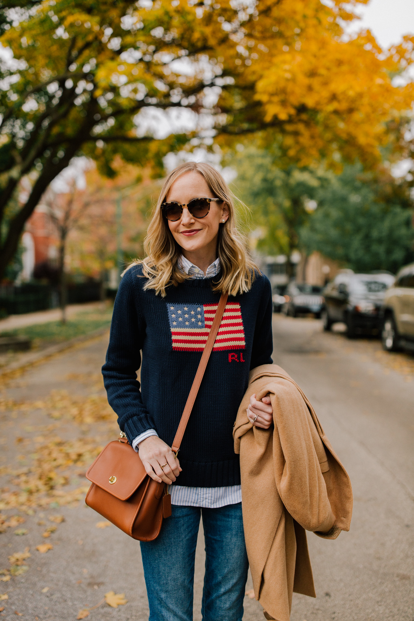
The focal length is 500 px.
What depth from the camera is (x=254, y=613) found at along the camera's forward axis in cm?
264

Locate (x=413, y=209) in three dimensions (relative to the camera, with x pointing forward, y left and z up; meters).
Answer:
(17.08, -7.01, 3.44)

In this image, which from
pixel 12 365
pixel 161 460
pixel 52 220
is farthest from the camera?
pixel 52 220

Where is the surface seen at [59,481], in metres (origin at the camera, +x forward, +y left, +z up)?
(4.36, 1.28, -1.48)

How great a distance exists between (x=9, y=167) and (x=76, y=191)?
25.5ft

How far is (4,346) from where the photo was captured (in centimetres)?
1156

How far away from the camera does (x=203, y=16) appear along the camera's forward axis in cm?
803

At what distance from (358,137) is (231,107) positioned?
9.52 ft

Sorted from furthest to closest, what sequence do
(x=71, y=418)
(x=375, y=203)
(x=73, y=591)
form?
1. (x=375, y=203)
2. (x=71, y=418)
3. (x=73, y=591)

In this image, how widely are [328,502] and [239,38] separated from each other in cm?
917

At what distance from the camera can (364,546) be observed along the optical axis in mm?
3246

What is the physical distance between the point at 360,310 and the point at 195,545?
1247cm

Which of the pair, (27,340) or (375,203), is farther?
(375,203)

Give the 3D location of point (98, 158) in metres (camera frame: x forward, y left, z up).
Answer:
(12.76, 2.75, 3.87)

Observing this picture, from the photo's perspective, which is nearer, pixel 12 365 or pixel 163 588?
pixel 163 588

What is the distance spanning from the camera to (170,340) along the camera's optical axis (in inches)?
66.3

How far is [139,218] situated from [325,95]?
20.6 meters

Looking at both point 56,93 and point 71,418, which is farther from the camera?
point 56,93

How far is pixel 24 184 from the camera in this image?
25.6m

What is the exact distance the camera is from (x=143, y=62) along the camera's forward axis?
8812 mm

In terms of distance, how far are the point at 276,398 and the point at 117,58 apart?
7896mm

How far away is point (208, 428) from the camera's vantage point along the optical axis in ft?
5.55

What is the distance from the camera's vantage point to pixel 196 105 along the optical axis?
10016 mm
